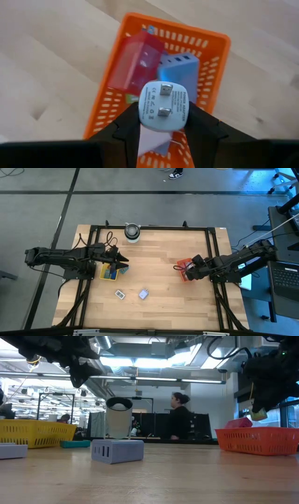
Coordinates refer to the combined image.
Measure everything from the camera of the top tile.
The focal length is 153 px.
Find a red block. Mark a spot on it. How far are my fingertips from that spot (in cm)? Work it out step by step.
Where the fingertips would meet: at (163, 109), depth ≈ 10.9 cm
Red block: at (137, 60), depth ≈ 13.5 cm
Forward = object depth - fingertip depth = 13.5 - 10.9 = 2.6 cm
Right of the fingertips ≈ -2.0 cm
Down from the fingertips ≈ -3.9 cm
Distance = sqrt(forward^2 + right^2 + down^2) = sqrt(2.6^2 + (-2.0)^2 + (-3.9)^2) = 5.1 cm
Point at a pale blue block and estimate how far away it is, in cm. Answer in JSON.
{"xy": [180, 70], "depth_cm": 15.2}
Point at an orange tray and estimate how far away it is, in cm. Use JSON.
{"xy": [212, 56], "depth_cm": 17.0}
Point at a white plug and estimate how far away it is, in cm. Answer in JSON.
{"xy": [164, 105], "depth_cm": 9.0}
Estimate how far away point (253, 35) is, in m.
0.200
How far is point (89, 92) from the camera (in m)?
0.215
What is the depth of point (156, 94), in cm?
9.3
